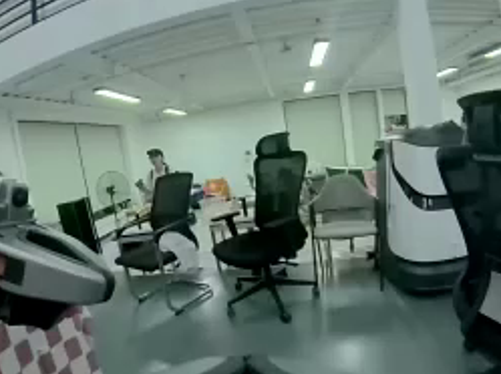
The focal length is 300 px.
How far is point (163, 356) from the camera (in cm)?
166.5
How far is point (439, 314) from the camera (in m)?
1.603
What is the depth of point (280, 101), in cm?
509.7
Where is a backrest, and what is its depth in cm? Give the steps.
Pixel: (174, 192)
Endpoints: (169, 221), (173, 173)
Span in the image = √((173 − 169)² + (221 − 173)²) = 48 px
Real span ≈ 39.0 cm
Distance = focal length × real span ÷ span in the image = 300 × 39.0 ÷ 48 = 243.8 cm
